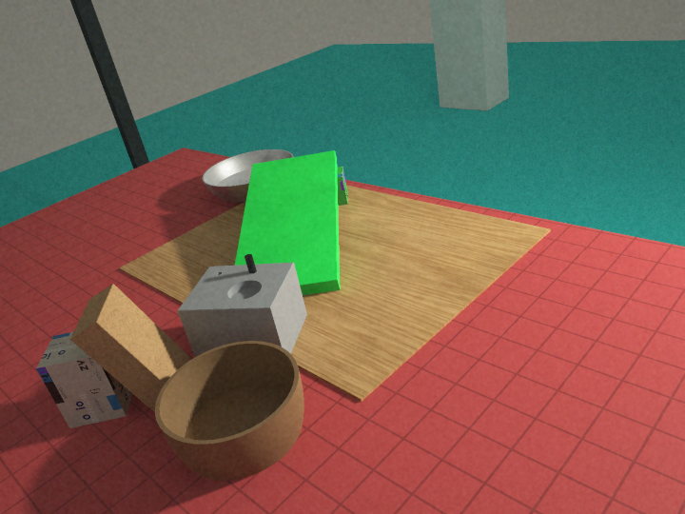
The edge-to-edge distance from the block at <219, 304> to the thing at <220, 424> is 20 millimetres.
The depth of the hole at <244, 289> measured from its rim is 8 millimetres.
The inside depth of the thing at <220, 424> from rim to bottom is 42 millimetres.
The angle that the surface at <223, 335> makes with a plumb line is 0 deg.
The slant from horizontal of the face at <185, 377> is 88 deg.
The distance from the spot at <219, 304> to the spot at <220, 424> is 103 millimetres.
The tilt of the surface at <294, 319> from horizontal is 90 deg.
